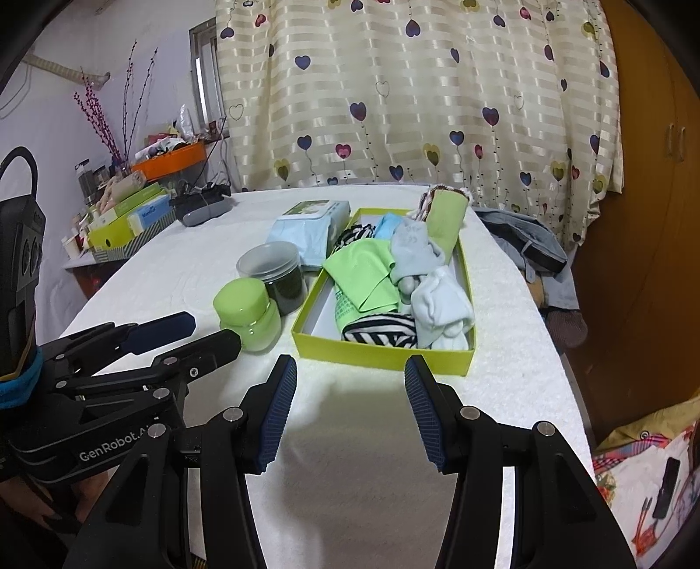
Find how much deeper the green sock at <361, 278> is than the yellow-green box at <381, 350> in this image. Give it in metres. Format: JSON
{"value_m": 0.06}
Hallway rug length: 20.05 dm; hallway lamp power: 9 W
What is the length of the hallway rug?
The hallway rug is 20.05 dm long.
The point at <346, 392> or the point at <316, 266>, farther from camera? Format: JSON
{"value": "point at <316, 266>"}
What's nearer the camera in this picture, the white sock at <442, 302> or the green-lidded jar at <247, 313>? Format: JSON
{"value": "white sock"}
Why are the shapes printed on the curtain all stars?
They're hearts, not stars.
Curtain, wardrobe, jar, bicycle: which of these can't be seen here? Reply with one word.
Bicycle
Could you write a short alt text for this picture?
Black gripper arms reach toward a white-covered table holding an open box of small folded fabric items and a couple of jars.
